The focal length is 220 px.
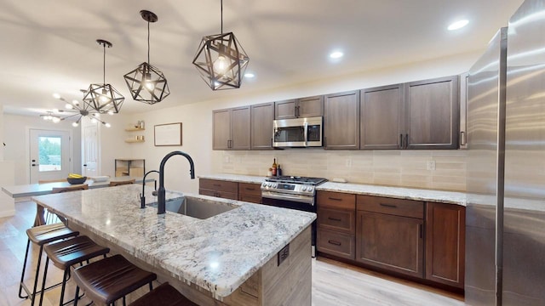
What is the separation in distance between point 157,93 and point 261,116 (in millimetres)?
2038

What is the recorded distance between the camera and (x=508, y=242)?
88 cm

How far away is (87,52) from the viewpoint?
242 cm

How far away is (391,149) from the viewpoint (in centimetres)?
257

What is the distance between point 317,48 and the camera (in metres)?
2.36

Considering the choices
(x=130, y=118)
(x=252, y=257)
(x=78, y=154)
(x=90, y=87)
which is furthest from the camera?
(x=78, y=154)

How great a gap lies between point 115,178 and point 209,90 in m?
2.45

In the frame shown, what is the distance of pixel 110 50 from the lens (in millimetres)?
2389

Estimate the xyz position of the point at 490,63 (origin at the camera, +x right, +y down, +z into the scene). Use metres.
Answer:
(1.06, -0.43, 1.05)

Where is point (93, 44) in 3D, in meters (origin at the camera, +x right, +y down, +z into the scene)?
(-1.87, -1.13, 2.25)

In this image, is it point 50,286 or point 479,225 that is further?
point 50,286

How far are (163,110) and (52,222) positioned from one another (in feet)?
9.98

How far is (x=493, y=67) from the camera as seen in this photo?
1014 millimetres

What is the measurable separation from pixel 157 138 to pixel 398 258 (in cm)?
561

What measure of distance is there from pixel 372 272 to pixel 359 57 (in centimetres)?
249

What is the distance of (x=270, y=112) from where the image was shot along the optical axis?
345cm

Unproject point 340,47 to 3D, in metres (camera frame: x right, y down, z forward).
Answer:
(0.73, -1.14, 2.33)

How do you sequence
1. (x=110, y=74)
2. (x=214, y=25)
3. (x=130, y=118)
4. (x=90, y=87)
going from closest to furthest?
1. (x=214, y=25)
2. (x=90, y=87)
3. (x=110, y=74)
4. (x=130, y=118)

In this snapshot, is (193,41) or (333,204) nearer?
(193,41)

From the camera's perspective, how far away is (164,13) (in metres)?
1.75

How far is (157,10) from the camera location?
1.71 m

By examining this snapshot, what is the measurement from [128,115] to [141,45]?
4.93 meters

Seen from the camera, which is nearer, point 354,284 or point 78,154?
point 354,284
